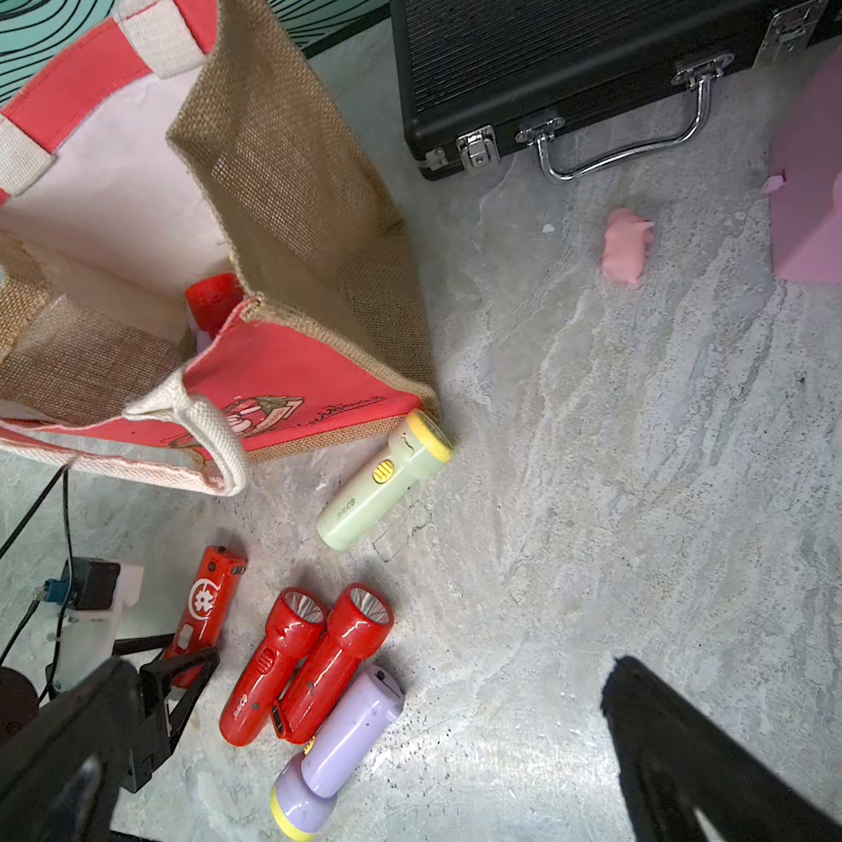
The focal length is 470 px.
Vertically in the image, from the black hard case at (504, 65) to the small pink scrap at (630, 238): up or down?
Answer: down
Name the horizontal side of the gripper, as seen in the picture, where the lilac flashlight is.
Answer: left
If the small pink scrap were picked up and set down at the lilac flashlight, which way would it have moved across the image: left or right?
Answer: left
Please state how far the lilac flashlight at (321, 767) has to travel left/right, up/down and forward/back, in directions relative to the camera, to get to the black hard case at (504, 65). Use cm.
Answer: 13 right, then 48 up, then 0 back
